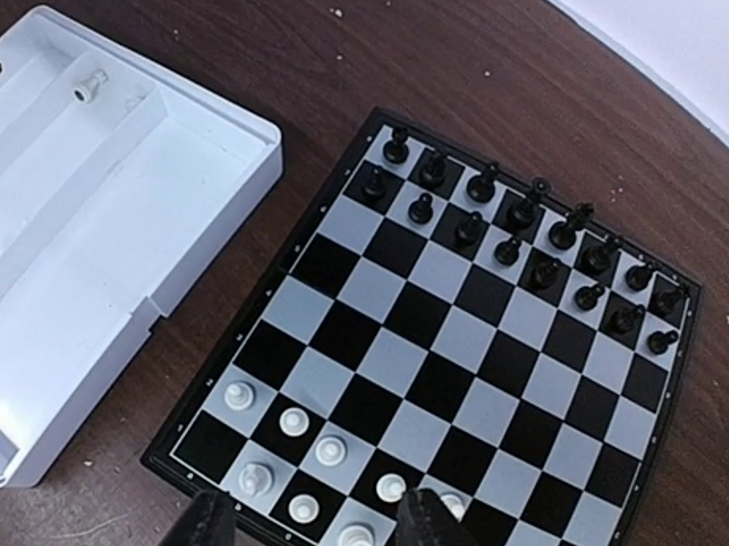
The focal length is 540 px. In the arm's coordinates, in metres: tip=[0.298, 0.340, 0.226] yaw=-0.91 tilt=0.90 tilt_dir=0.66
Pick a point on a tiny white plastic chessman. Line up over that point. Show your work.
Tiny white plastic chessman: at (293, 420)
Going straight down, the gripper lands at: (313, 500)
Offset right in the image ~ -0.010 m
Offset up in the image ~ 0.044 m
Image right, in the arm's axes = (cos(yaw), sin(yaw)) = (cos(-0.91), sin(-0.91)) = (0.614, -0.790)
Image up, in the arm's axes = (-sin(yaw), cos(yaw)) = (0.790, 0.614)
Move = offset right * image right + offset up * image up = -0.010 * (0.614, -0.790) + 0.044 * (0.790, 0.614) = (0.029, 0.035) m
New position = tip + move = (0.298, 0.340) + (0.029, 0.035) = (0.327, 0.375) m
Length of the move = sqrt(0.029**2 + 0.035**2) = 0.045 m
Lined up before the move (within 0.02 m)? 0.045 >= 0.02, so no
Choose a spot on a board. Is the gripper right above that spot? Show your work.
Board: at (465, 380)
Going straight down, the gripper lands at: (313, 500)
Offset right in the image ~ 0.089 m
Offset up in the image ~ 0.064 m
Image right, in the arm's axes = (cos(yaw), sin(yaw)) = (cos(-0.91), sin(-0.91)) = (0.614, -0.790)
Image up, in the arm's axes = (-sin(yaw), cos(yaw)) = (0.790, 0.614)
Move = offset right * image right + offset up * image up = 0.089 * (0.614, -0.790) + 0.064 * (0.790, 0.614) = (0.105, -0.031) m
New position = tip + move = (0.298, 0.340) + (0.105, -0.031) = (0.403, 0.309) m
Length of the move = sqrt(0.105**2 + (-0.031)**2) = 0.109 m
Lined up (within 0.02 m)? 0.109 >= 0.02, so no
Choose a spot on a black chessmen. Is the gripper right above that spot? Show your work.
Black chessmen: at (563, 233)
Going straight down, the gripper lands at: (313, 500)
Offset right in the image ~ 0.167 m
Offset up in the image ~ 0.154 m
Image right, in the arm's axes = (cos(yaw), sin(yaw)) = (cos(-0.91), sin(-0.91)) = (0.614, -0.790)
Image up, in the arm's axes = (-sin(yaw), cos(yaw)) = (0.790, 0.614)
Move = offset right * image right + offset up * image up = 0.167 * (0.614, -0.790) + 0.154 * (0.790, 0.614) = (0.224, -0.037) m
New position = tip + move = (0.298, 0.340) + (0.224, -0.037) = (0.522, 0.303) m
Length of the move = sqrt(0.224**2 + (-0.037)**2) = 0.227 m
Lined up (within 0.02 m)? 0.227 >= 0.02, so no
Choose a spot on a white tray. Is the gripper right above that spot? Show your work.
White tray: at (79, 214)
Going straight down, the gripper lands at: (313, 500)
Offset right in the image ~ -0.162 m
Offset up in the image ~ 0.181 m
Image right, in the arm's axes = (cos(yaw), sin(yaw)) = (cos(-0.91), sin(-0.91)) = (0.614, -0.790)
Image up, in the arm's axes = (-sin(yaw), cos(yaw)) = (0.790, 0.614)
Move = offset right * image right + offset up * image up = -0.162 * (0.614, -0.790) + 0.181 * (0.790, 0.614) = (0.044, 0.239) m
New position = tip + move = (0.298, 0.340) + (0.044, 0.239) = (0.342, 0.579) m
Length of the move = sqrt(0.044**2 + 0.239**2) = 0.243 m
Lined up (within 0.02 m)? 0.243 >= 0.02, so no
